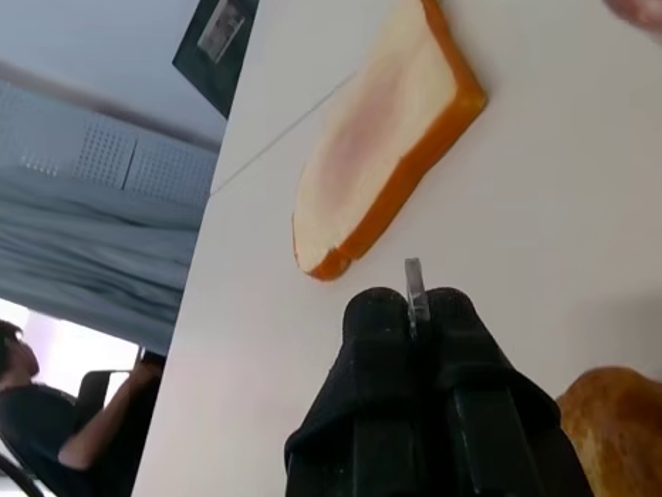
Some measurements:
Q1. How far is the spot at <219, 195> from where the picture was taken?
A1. 627 millimeters.

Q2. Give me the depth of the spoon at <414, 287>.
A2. 97 millimeters.

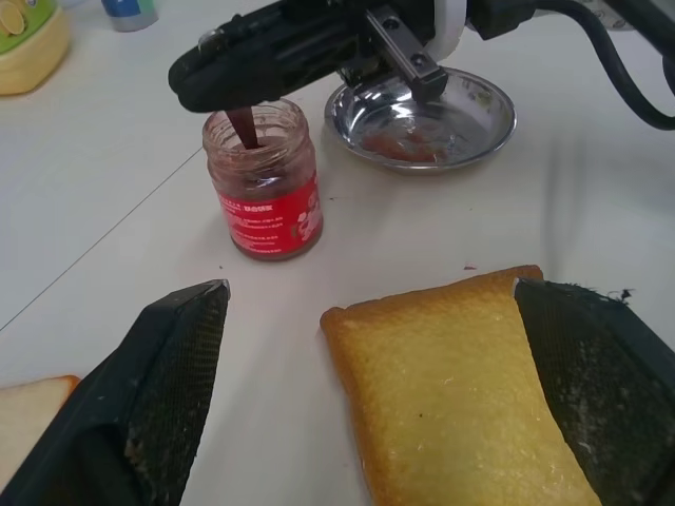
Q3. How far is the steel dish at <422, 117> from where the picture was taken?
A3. 338 millimeters.

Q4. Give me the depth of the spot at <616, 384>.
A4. 64 millimeters.

